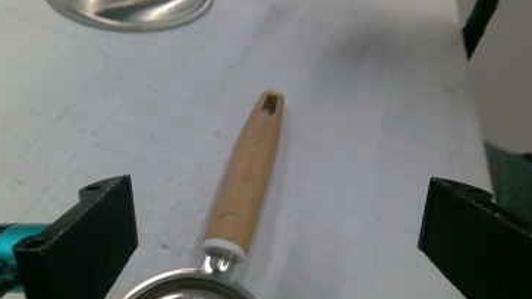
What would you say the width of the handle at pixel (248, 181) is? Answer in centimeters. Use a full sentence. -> The width across the handle at pixel (248, 181) works out to 2.4 centimeters.
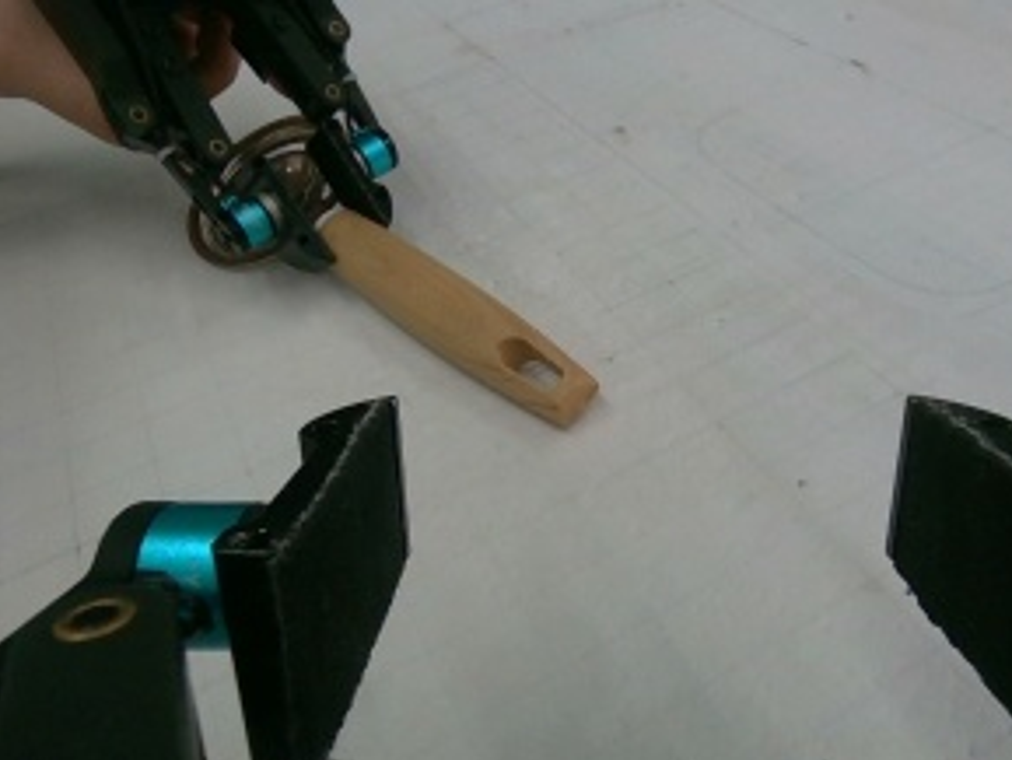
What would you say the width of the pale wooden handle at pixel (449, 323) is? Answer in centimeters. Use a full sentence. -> The width across the pale wooden handle at pixel (449, 323) works out to 2.3 centimeters.
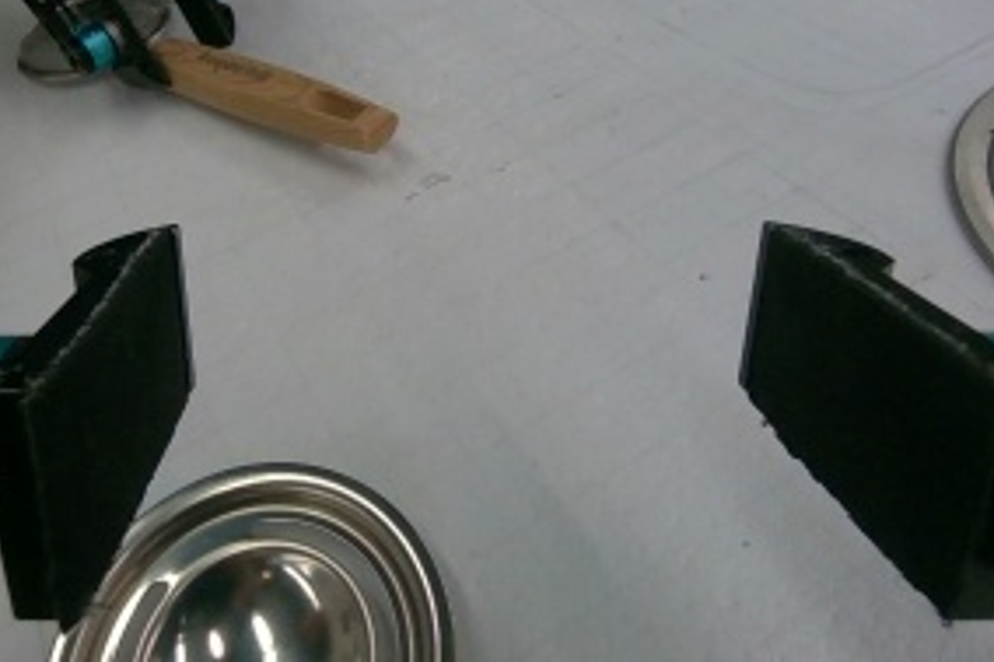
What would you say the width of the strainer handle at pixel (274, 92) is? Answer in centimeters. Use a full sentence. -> The width across the strainer handle at pixel (274, 92) works out to 2.2 centimeters.
